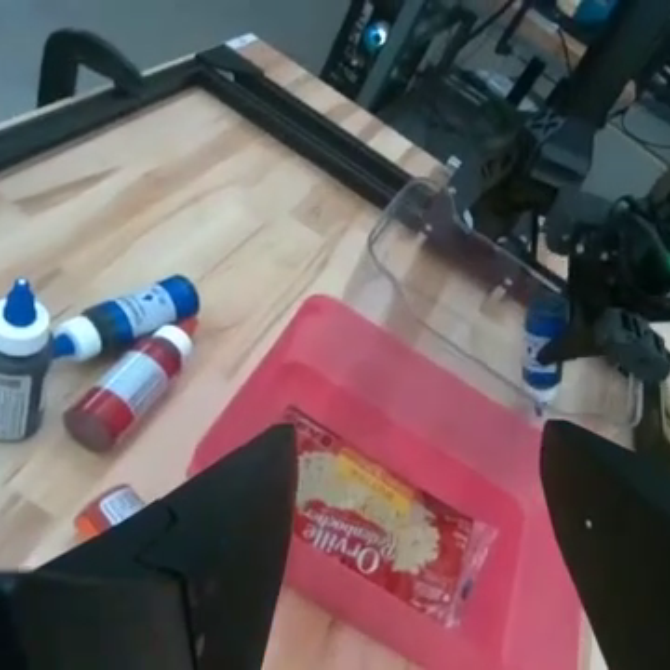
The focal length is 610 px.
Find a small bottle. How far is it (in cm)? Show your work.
Location: (121, 319)
Edges: (116, 299), (132, 342)
Size in pixels = √((132 − 116)² + (342 − 299)²) = 46 px
Real size ≈ 3.2 cm
Depth = focal length × real size / size in pixels = 610 × 3.2 / 46 = 42.4 cm
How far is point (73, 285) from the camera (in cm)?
44.4
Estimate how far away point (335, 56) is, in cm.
257.6
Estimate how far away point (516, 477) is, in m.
0.499
